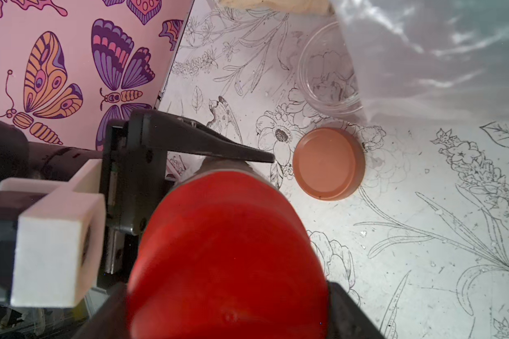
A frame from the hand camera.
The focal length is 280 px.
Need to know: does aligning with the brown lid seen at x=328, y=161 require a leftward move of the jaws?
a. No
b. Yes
a. No
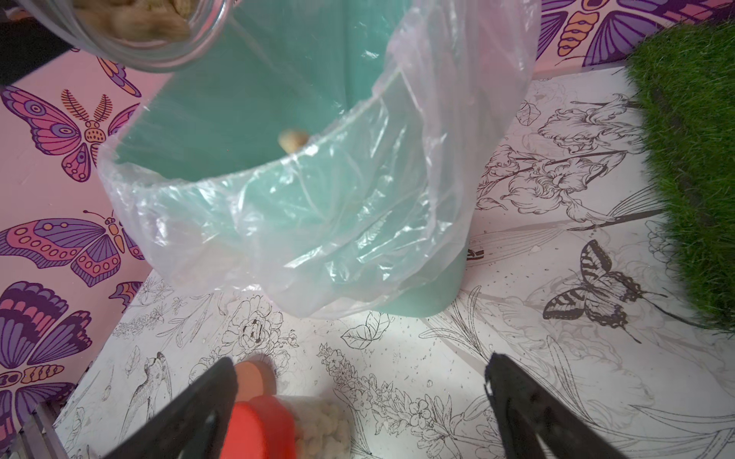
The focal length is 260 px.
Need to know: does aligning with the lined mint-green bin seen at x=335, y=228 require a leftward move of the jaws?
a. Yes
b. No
a. Yes
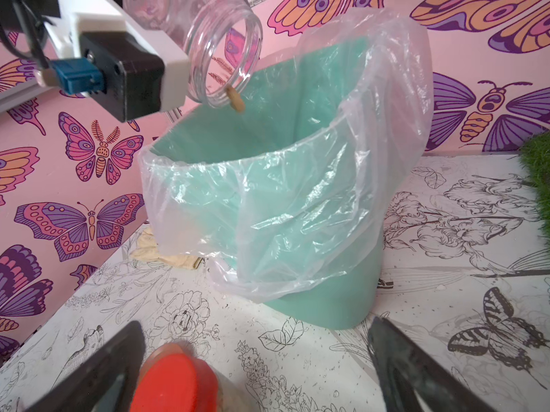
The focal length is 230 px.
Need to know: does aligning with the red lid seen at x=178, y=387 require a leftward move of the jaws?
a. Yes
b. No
a. Yes
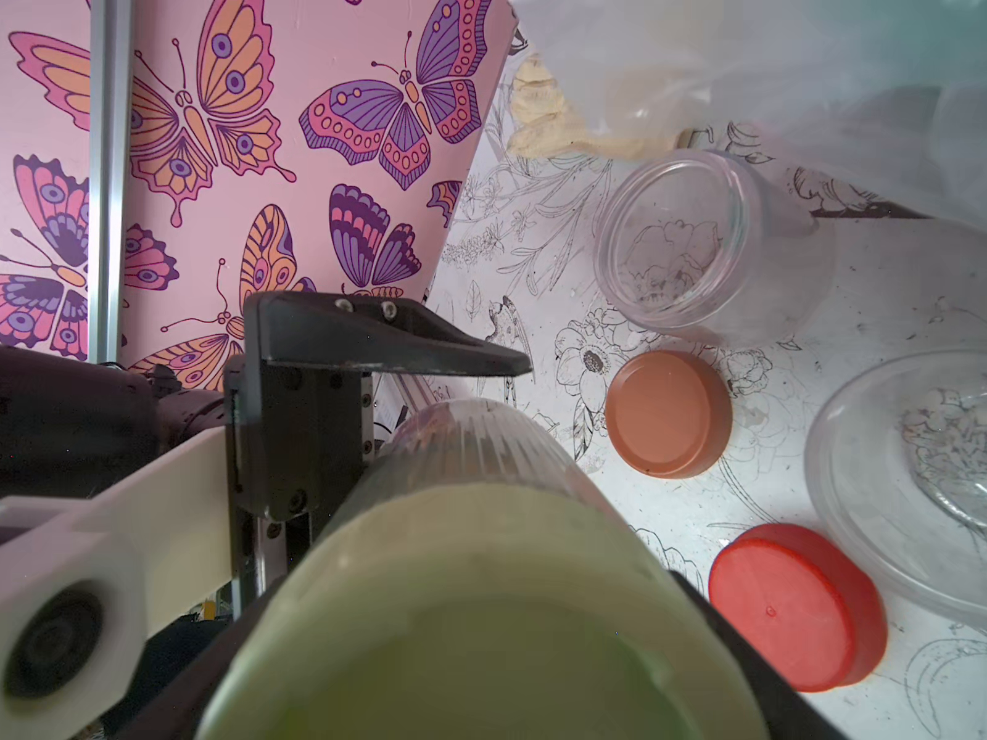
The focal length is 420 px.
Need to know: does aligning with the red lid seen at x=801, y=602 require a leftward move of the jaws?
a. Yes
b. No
b. No
